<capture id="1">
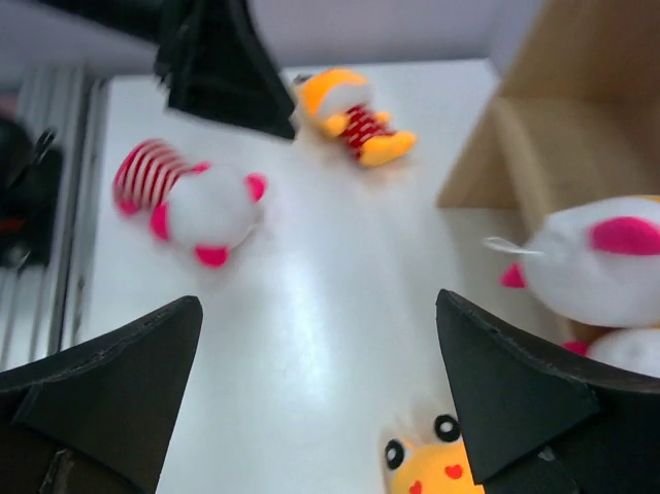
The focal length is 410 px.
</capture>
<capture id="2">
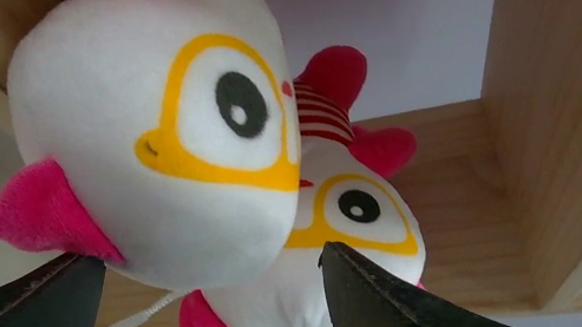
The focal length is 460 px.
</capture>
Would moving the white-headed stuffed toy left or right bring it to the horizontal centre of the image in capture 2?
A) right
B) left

A)

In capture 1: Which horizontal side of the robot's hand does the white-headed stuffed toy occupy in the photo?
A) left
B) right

A)

